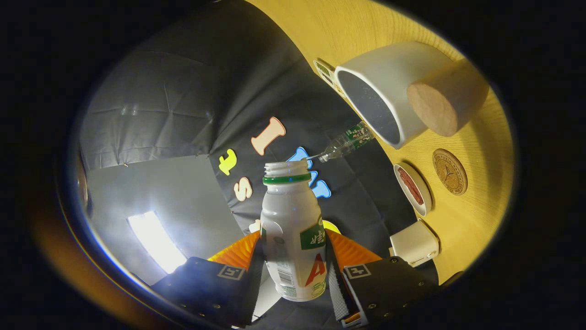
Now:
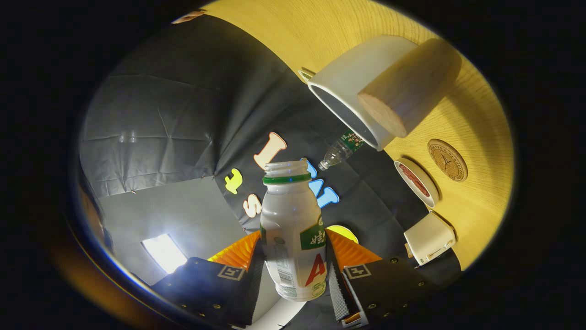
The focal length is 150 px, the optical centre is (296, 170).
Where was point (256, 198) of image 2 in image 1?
[248, 181]
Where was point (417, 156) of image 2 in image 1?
[419, 162]
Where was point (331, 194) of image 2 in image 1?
[323, 188]
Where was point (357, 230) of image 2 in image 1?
[344, 228]
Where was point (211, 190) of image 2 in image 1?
[204, 169]
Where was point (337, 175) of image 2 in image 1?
[332, 170]
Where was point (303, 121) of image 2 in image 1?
[308, 111]
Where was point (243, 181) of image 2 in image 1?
[237, 163]
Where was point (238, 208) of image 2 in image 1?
[228, 190]
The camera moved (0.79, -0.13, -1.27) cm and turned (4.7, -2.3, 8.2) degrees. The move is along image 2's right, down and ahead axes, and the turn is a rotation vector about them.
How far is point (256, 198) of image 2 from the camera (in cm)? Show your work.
In image 1: (248, 181)
Lens distortion: small
Corrected for the turn = (248, 181) rotated by (-4.7, 2.3, -8.2) degrees = (257, 200)
Shift in y = 200 - 198 = 2 px, too small to triangulate
Depth by eye ~ 111.1 cm
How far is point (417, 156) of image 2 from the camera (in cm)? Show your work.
In image 1: (419, 162)
Lens distortion: too large to triangulate
Depth by eye ~ 26.7 cm
